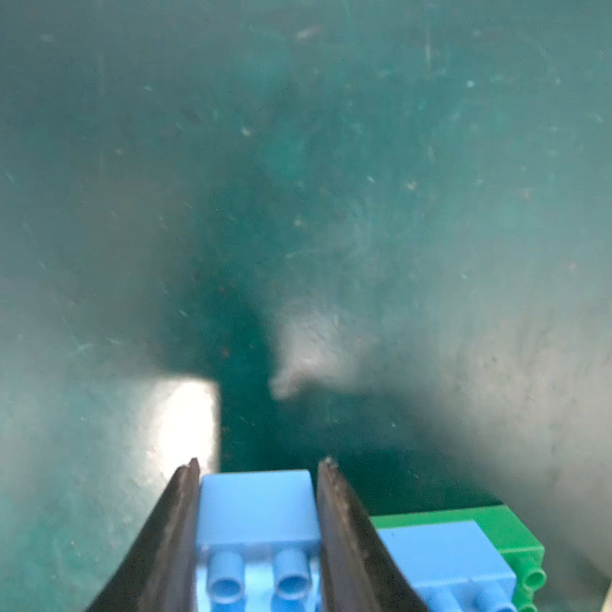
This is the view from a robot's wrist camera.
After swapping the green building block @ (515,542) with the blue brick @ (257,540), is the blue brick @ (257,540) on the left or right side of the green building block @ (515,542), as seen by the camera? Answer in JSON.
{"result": "right"}
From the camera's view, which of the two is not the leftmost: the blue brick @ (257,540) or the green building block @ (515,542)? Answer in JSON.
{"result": "the green building block"}
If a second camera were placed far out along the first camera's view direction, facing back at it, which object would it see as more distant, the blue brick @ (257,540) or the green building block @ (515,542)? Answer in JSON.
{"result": "the blue brick"}
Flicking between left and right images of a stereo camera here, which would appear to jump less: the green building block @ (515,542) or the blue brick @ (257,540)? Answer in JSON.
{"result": "the green building block"}
